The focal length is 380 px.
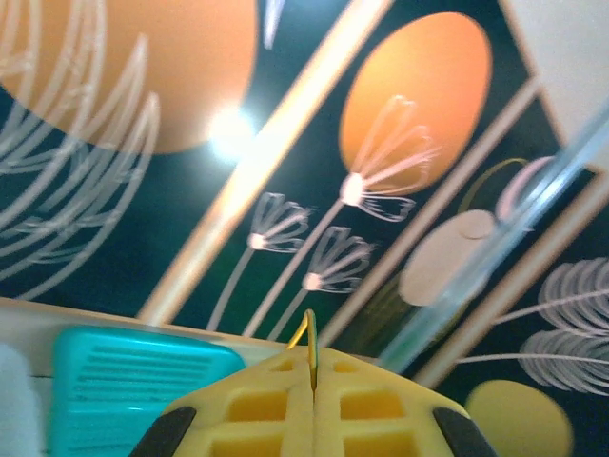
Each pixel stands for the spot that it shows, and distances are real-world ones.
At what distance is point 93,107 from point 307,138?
234 mm

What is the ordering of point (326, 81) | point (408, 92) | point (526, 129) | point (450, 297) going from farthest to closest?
point (450, 297) > point (526, 129) > point (408, 92) > point (326, 81)

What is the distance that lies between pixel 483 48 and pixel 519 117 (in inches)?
7.14

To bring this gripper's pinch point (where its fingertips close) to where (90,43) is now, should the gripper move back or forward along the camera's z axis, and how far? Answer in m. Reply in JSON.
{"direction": "forward", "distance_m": 0.219}

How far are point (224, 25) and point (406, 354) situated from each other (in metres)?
0.789

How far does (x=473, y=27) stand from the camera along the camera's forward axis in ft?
1.615

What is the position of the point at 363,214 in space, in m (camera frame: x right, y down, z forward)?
(0.095, -0.025, 0.592)

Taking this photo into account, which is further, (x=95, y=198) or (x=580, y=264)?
(x=580, y=264)

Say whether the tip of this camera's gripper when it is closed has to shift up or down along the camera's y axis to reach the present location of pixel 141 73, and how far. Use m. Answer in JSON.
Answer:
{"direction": "up", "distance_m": 0.178}

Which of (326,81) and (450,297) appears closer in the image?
(326,81)

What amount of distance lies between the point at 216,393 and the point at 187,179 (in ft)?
1.244

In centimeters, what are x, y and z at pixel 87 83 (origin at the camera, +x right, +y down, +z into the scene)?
(-18.9, -12.9, 32.6)

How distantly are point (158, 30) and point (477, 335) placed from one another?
2.648 feet

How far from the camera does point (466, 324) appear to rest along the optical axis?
0.833 m

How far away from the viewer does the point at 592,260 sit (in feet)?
2.337

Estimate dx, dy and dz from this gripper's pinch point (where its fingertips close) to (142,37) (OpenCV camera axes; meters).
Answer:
(-0.142, -0.204, 0.234)

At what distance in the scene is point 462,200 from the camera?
70.4 centimetres

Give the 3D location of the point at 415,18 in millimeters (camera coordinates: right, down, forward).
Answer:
(134, -252, 443)

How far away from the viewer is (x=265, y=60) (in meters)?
0.389

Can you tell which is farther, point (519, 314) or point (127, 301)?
point (519, 314)

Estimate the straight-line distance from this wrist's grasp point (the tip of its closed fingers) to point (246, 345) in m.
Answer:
0.568

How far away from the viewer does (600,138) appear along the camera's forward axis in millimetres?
740

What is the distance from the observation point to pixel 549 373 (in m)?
0.706

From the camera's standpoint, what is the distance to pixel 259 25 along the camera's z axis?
368mm

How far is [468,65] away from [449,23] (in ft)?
0.255

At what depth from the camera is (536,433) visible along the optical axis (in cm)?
69.3

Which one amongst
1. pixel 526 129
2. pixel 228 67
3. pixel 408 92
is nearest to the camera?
pixel 228 67
